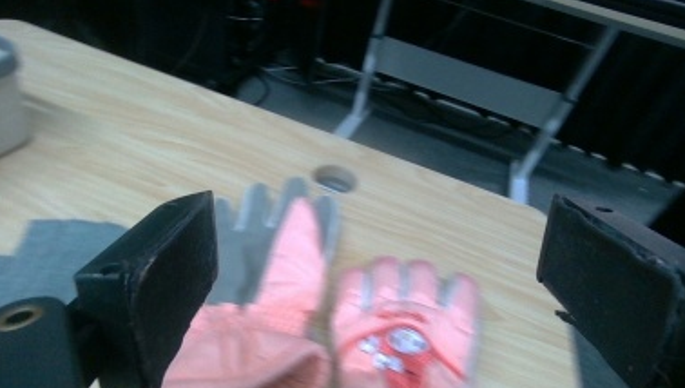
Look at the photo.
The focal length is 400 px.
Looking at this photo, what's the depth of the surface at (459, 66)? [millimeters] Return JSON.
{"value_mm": 1502}
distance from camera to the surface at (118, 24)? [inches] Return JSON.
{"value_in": 60.3}
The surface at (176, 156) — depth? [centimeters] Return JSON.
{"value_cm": 40.9}
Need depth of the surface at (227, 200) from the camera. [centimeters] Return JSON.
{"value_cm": 37.5}
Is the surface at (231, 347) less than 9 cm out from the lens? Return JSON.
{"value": false}
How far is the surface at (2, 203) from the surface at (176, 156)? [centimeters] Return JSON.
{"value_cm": 14.7}
